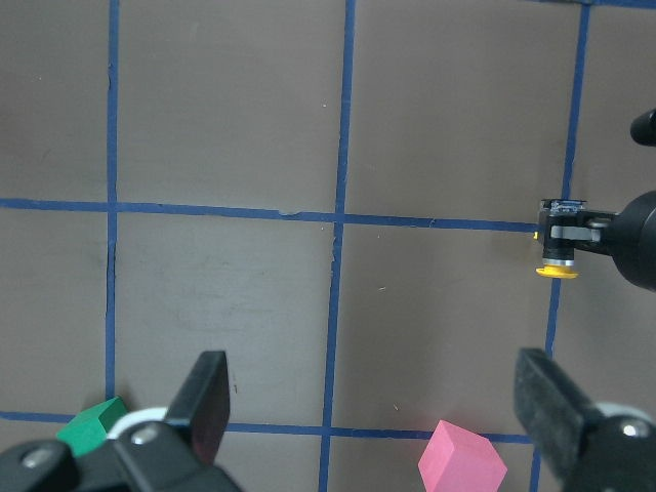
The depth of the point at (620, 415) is 104 millimetres.
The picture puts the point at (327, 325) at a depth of 517 millimetres.
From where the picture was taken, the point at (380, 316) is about 517 millimetres away.
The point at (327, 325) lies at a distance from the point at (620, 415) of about 422 millimetres.
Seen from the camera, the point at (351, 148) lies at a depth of 499 millimetres.
